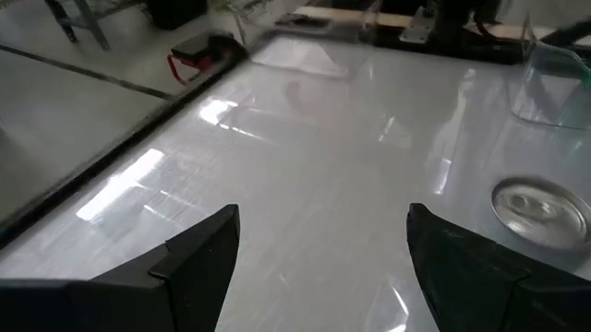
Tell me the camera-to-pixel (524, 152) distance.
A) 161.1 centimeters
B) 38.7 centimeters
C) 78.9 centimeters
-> B) 38.7 centimeters
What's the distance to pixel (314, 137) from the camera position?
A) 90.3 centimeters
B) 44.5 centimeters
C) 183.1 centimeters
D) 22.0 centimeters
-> B) 44.5 centimeters
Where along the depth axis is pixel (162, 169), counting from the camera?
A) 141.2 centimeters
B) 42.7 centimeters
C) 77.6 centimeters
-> B) 42.7 centimeters
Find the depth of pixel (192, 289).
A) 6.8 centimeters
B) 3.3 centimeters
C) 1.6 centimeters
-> A) 6.8 centimeters
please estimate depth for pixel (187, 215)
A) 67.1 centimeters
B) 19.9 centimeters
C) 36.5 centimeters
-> C) 36.5 centimeters
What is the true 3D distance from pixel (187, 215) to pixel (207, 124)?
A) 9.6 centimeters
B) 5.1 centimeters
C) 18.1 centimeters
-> C) 18.1 centimeters
